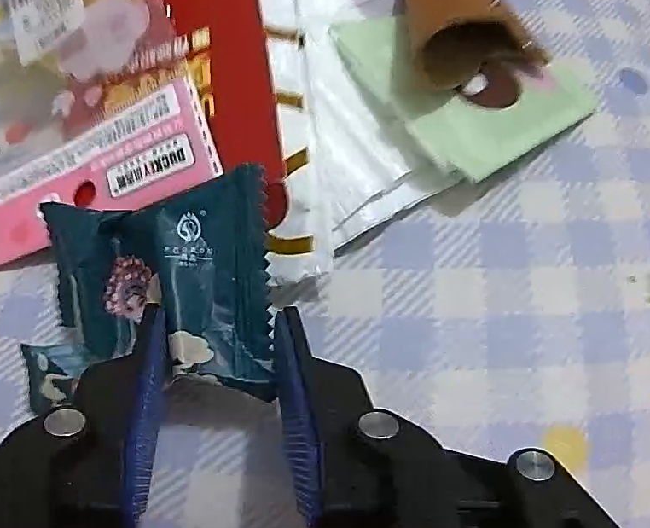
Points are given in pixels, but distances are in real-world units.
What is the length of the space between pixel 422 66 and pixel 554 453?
11.5 cm

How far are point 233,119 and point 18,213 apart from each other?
84 mm

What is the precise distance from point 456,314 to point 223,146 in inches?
3.22

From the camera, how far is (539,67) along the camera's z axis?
0.170 metres

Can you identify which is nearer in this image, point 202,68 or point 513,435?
point 513,435

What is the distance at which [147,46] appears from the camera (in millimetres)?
151

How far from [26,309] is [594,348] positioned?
0.177 meters

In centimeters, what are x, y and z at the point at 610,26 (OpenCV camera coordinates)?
(13.7, -10.0, 19.8)

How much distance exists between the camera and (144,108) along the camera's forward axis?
0.150m

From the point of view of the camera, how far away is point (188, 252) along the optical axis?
12.8 cm

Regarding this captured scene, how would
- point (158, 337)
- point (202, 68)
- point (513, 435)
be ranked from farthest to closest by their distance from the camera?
1. point (202, 68)
2. point (513, 435)
3. point (158, 337)

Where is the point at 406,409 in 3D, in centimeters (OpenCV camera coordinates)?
(2.2, 3.8, 13.6)

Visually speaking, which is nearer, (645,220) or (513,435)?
(513,435)

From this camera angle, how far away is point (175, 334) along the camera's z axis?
0.120 m

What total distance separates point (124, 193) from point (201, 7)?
6.8cm

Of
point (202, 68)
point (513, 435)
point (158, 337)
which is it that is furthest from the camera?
point (202, 68)

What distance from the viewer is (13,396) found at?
13.9 centimetres

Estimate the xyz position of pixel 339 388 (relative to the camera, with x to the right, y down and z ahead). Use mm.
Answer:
(3, 22, 94)

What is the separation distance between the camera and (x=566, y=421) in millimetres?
130

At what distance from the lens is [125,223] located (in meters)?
0.134

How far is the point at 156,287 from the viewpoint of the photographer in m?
0.131

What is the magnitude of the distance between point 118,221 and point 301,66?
0.230 feet

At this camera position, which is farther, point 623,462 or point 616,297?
point 616,297
